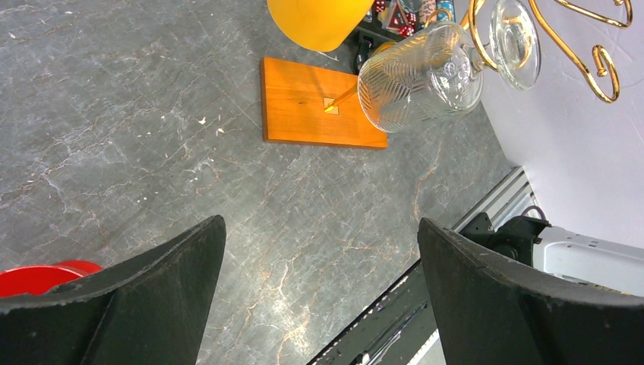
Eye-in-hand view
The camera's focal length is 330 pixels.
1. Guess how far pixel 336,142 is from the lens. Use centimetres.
around 50.1 cm
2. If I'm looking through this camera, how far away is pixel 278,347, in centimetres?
around 42.6 cm
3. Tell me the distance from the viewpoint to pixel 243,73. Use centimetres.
around 45.9 cm
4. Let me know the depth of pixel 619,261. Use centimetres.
around 42.3 cm
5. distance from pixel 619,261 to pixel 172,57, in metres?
around 0.631 m
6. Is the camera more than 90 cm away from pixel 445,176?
nope
